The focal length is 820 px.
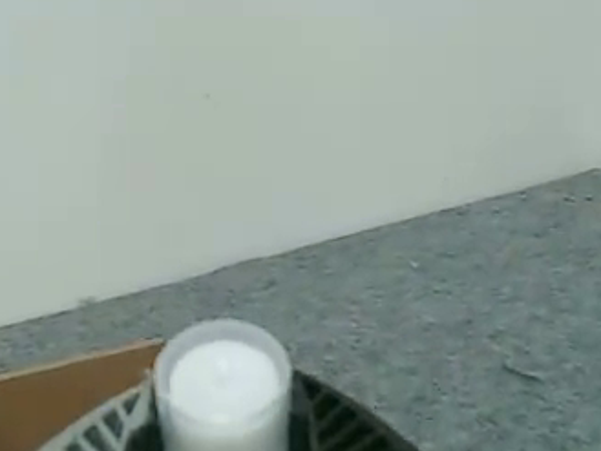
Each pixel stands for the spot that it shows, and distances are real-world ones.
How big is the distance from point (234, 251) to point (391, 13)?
0.231 meters

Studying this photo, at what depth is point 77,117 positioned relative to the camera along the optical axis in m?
0.589

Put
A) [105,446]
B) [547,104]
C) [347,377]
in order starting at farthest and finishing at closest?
1. [547,104]
2. [347,377]
3. [105,446]

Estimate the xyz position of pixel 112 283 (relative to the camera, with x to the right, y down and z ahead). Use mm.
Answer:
(-152, 47, 655)

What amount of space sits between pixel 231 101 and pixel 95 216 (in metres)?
0.137

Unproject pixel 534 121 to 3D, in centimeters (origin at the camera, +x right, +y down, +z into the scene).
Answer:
(22.0, -9.8, 78.9)

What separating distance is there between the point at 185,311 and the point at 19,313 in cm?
12.8

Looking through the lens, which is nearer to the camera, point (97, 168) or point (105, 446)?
point (105, 446)

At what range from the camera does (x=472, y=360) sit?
0.570 metres

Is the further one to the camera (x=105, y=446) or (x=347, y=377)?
(x=347, y=377)

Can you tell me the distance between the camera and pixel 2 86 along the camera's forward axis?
55.7 cm

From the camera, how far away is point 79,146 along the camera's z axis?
0.600 meters

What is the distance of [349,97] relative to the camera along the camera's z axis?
2.241 ft

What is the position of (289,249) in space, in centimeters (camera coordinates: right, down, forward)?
(-1.0, 2.1, 71.2)

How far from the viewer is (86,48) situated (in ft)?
1.872

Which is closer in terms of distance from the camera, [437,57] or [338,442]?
[338,442]

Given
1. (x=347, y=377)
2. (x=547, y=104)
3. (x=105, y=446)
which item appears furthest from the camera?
(x=547, y=104)

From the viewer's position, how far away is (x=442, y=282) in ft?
2.166

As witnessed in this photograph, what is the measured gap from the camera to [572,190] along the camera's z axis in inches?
31.50

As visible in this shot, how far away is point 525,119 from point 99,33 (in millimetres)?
410

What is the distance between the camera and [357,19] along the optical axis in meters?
0.655

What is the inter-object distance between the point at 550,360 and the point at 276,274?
0.221 metres

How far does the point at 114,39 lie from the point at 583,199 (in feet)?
1.498
